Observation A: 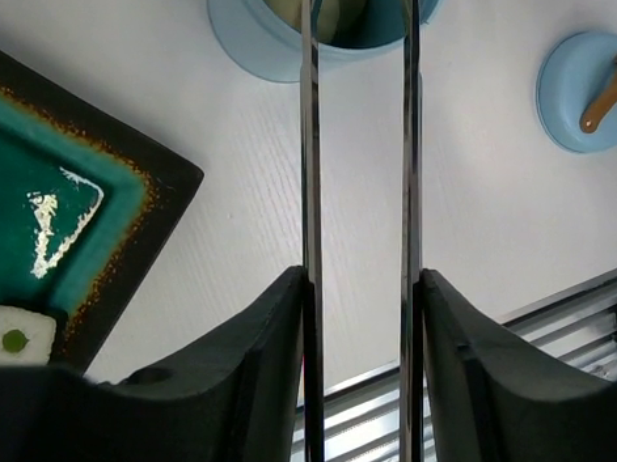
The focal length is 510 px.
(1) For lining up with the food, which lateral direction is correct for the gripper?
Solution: left
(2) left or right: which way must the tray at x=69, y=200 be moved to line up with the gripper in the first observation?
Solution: right
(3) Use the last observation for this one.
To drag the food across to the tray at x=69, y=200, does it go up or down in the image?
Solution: up
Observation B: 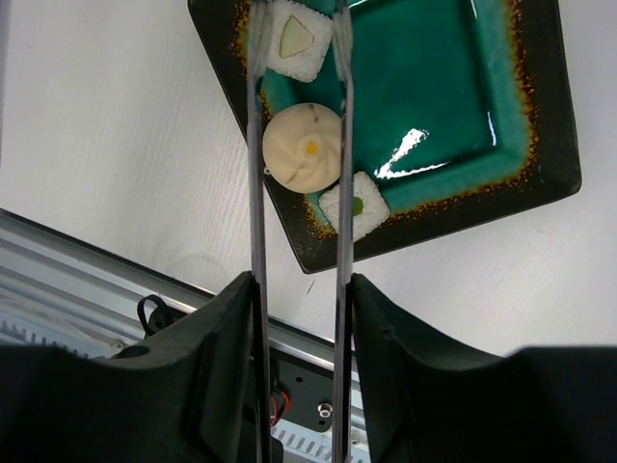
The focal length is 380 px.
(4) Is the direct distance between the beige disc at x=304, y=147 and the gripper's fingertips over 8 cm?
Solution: yes
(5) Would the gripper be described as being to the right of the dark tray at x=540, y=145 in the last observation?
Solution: no
